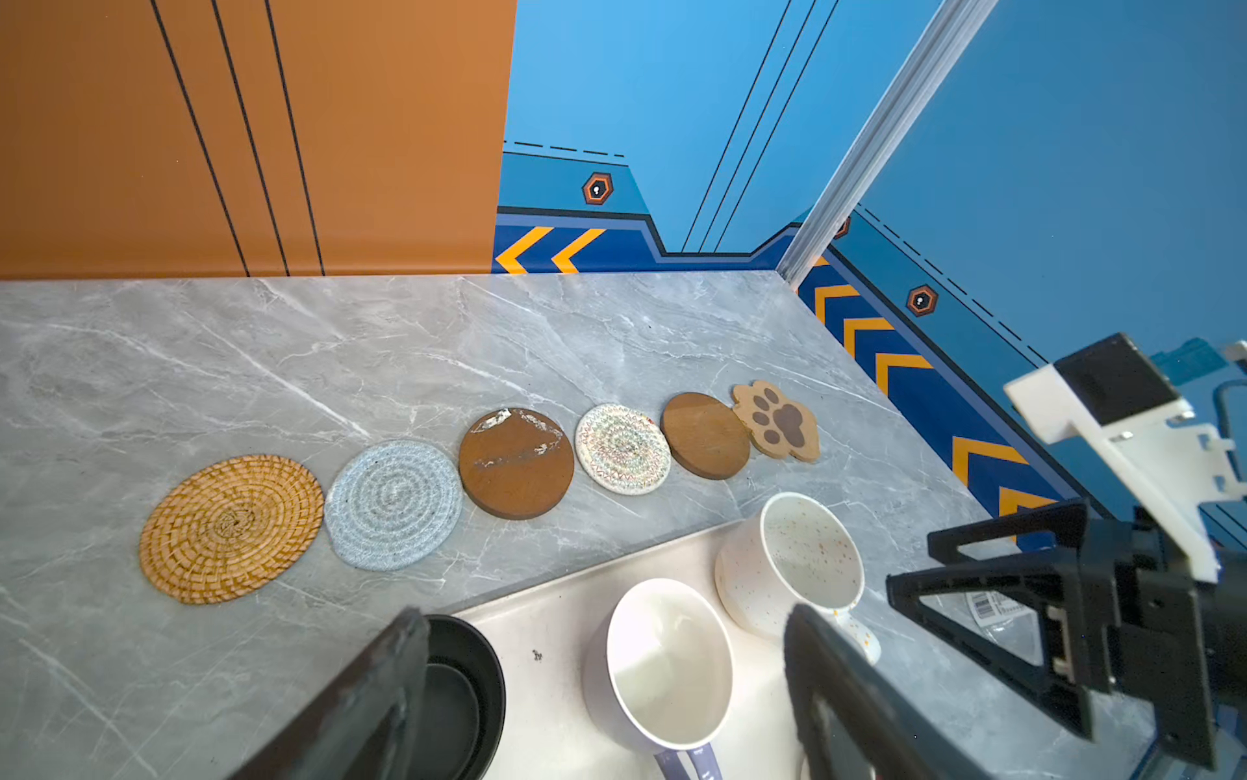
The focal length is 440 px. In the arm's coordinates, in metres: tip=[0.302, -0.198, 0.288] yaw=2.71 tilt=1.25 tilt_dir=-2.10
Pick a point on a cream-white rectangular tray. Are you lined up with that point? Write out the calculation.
Cream-white rectangular tray: pixel (539, 624)
Going straight down, the gripper lands at: (497, 748)
Gap right in the image: about 0.030 m
Gap up in the image: about 0.082 m
Image right, in the arm's axes = (cos(yaw), sin(yaw)) = (cos(2.71), sin(2.71)) = (-0.908, 0.418)
Image up, in the arm's axes = (-sin(yaw), cos(yaw)) = (-0.418, -0.908)
Move = gap right * image right + gap up * image up = 0.030 * (-0.908, 0.418) + 0.082 * (-0.418, -0.908) = (-0.062, -0.062) m
Target = tip + move = (0.302, -0.198) + (-0.062, -0.062) = (0.240, -0.260) m
Distance to move = sqrt((-0.062)^2 + (-0.062)^2) = 0.088 m
Lined up (within 0.02 m)? 0.088 >= 0.02, so no
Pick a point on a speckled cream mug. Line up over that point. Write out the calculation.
Speckled cream mug: pixel (790, 559)
Going straight down, the gripper lands at: (497, 748)
Gap right in the image: about 0.259 m
Gap up in the image: about 0.146 m
Image right, in the arm's axes = (cos(yaw), sin(yaw)) = (cos(2.71), sin(2.71)) = (-0.908, 0.418)
Image up, in the arm's axes = (-sin(yaw), cos(yaw)) = (-0.418, -0.908)
Move = gap right * image right + gap up * image up = 0.259 * (-0.908, 0.418) + 0.146 * (-0.418, -0.908) = (-0.296, -0.024) m
Target = tip + move = (0.302, -0.198) + (-0.296, -0.024) = (0.006, -0.222) m
Distance to move = sqrt((-0.296)^2 + (-0.024)^2) = 0.297 m
Lined up before the move (within 0.02 m)? 0.297 >= 0.02, so no
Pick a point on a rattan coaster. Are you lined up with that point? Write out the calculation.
Rattan coaster: pixel (236, 524)
Going straight down, the gripper lands at: (497, 748)
Gap right in the image: about -0.202 m
Gap up in the image: about 0.128 m
Image right, in the arm's axes = (cos(yaw), sin(yaw)) = (cos(2.71), sin(2.71)) = (-0.908, 0.418)
Image up, in the arm's axes = (-sin(yaw), cos(yaw)) = (-0.418, -0.908)
Move = gap right * image right + gap up * image up = -0.202 * (-0.908, 0.418) + 0.128 * (-0.418, -0.908) = (0.130, -0.201) m
Target = tip + move = (0.302, -0.198) + (0.130, -0.201) = (0.432, -0.399) m
Distance to move = sqrt(0.130^2 + (-0.201)^2) = 0.239 m
Lined up (within 0.02 m)? 0.239 >= 0.02, so no
